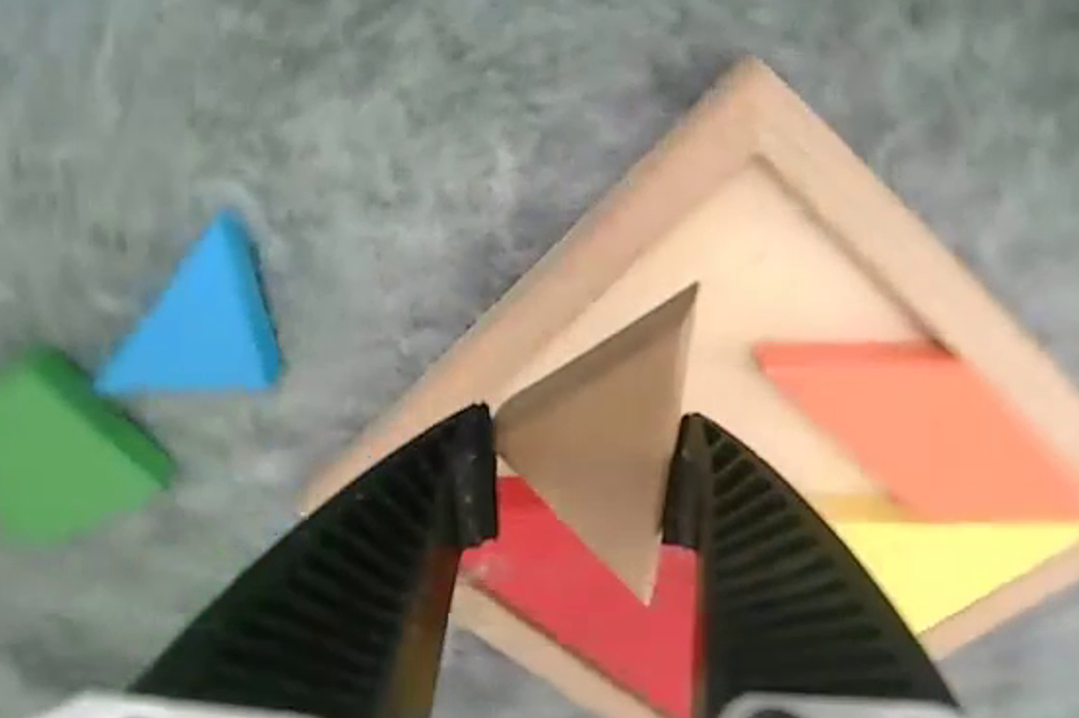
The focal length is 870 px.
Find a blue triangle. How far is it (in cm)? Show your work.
Pixel: (198, 321)
Edge pixels: (160, 297), (275, 383)
Size in the image = √((275 - 160)² + (383 - 297)²) = 144 px
Physical size ≈ 2.4 cm
Distance from the camera = focal length × physical size / size in the image = 870 × 2.4 / 144 = 14.5 cm
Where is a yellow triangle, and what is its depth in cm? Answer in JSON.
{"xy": [948, 565], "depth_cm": 17.5}
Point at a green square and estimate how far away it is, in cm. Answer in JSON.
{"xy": [32, 447], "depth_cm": 16.4}
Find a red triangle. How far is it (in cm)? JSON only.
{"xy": [587, 602], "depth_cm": 18.1}
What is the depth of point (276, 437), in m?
0.17
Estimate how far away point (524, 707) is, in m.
0.21
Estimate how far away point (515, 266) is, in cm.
15.6
